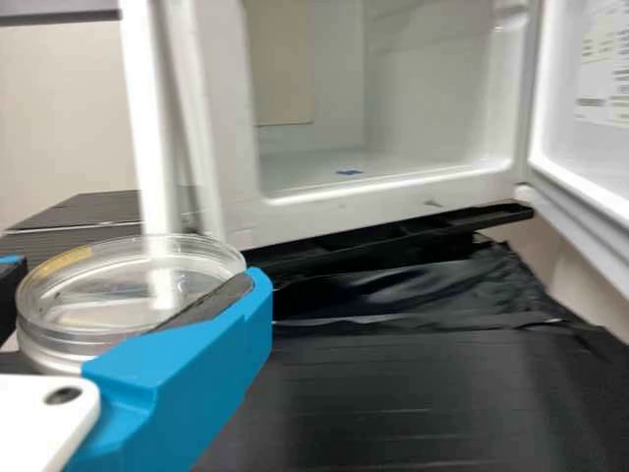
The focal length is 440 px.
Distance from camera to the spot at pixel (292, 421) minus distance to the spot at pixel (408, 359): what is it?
-4.7 centimeters.
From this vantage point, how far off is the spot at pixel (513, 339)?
29.7 centimeters.
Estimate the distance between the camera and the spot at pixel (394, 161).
50.3 centimeters.
